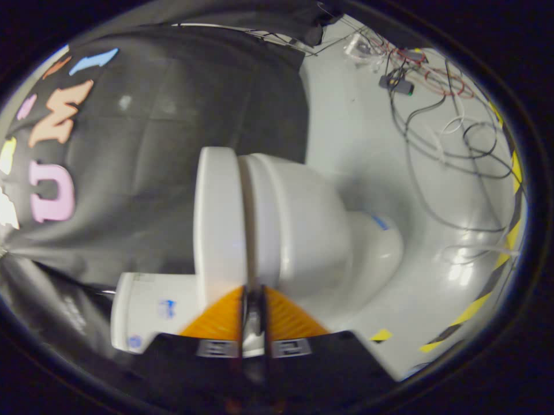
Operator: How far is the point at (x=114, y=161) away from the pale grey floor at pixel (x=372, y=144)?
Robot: 85.5cm
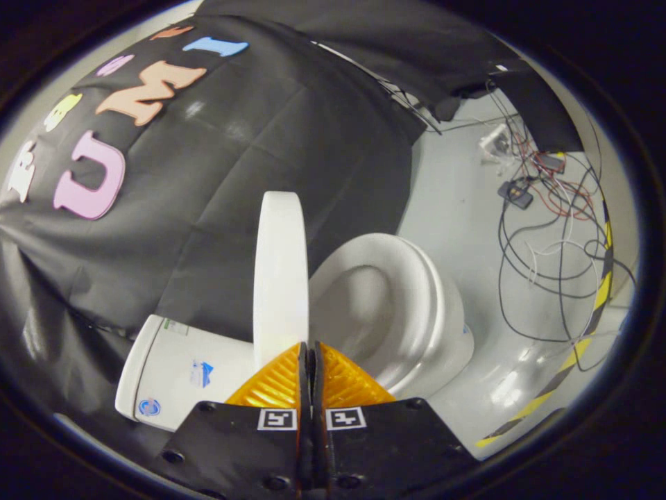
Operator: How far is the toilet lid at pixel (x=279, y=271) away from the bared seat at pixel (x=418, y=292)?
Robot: 15.6cm
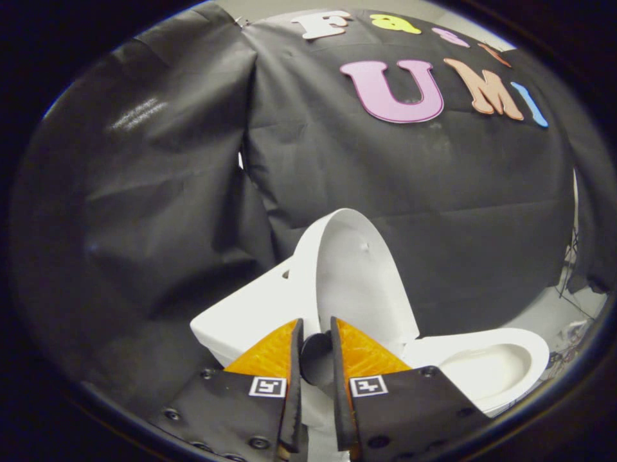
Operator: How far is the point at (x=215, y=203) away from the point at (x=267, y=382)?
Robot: 37.5cm
